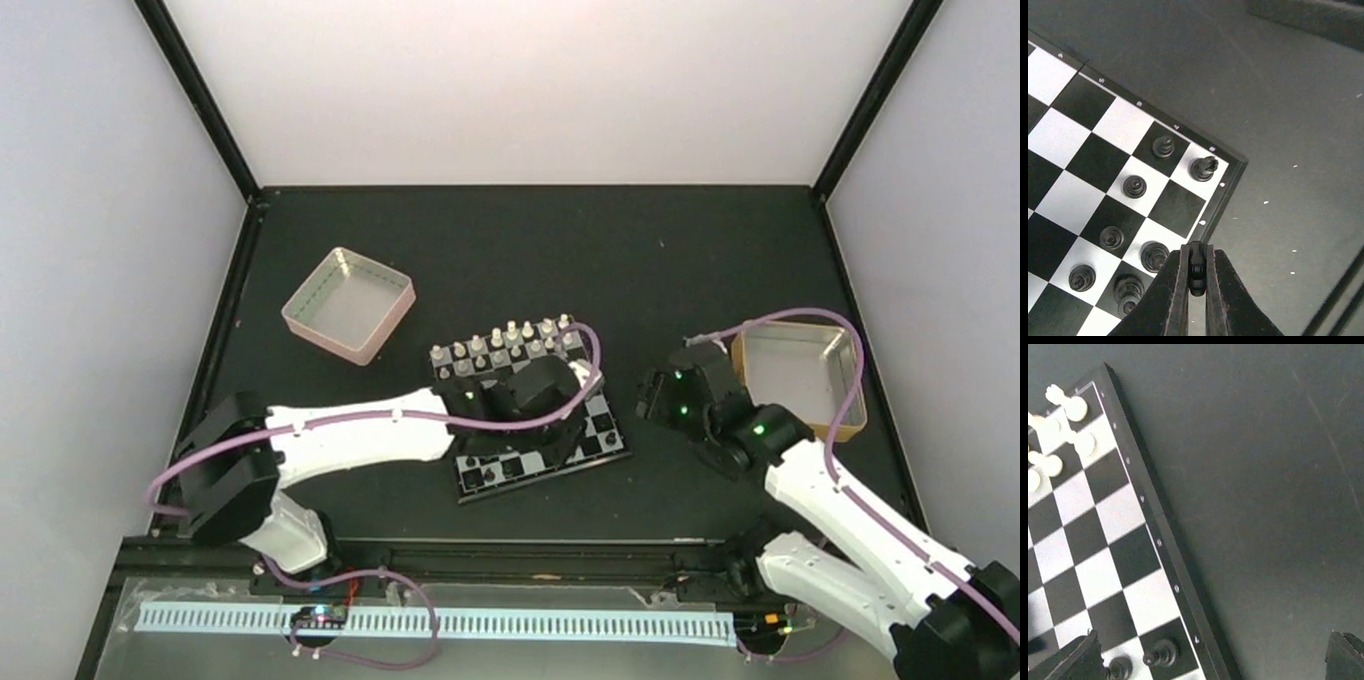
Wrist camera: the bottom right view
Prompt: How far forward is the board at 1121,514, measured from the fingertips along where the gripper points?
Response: 0.14m.

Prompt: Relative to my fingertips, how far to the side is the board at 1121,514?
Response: 0.06m left.

